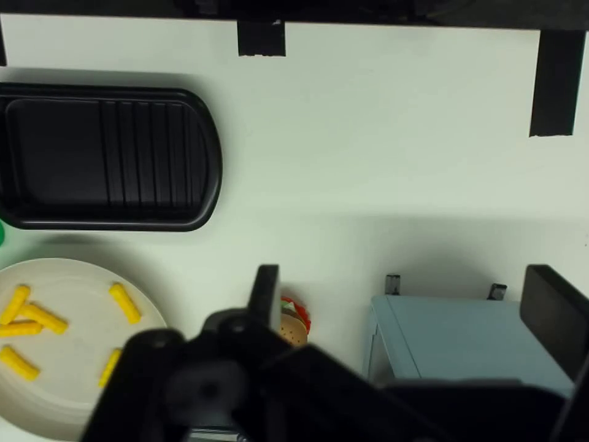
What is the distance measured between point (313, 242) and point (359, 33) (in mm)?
237

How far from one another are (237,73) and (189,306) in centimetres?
28.3

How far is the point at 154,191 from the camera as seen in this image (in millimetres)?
517

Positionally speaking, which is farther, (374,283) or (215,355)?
(374,283)

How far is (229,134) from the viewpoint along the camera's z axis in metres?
0.50

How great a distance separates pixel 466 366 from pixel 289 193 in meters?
0.26

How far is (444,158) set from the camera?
50.9 cm

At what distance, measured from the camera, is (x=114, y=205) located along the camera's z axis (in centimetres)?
52.2

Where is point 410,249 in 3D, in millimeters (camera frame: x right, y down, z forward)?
(141, 35, 542)

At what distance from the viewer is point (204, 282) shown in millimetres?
554

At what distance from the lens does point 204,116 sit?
1.562 feet

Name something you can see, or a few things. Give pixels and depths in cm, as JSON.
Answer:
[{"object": "black tray", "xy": [59, 154], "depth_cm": 50.6}, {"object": "whitish plate", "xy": [73, 352], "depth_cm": 57.7}]

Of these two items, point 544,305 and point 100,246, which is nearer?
point 544,305

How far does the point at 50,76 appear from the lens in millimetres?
485

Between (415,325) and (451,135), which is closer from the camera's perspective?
(415,325)

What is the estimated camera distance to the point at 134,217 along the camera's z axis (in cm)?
50.9

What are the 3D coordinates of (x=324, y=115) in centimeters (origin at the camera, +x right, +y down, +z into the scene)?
(3.4, -11.6, 49.6)

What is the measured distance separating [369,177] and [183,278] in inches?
10.01
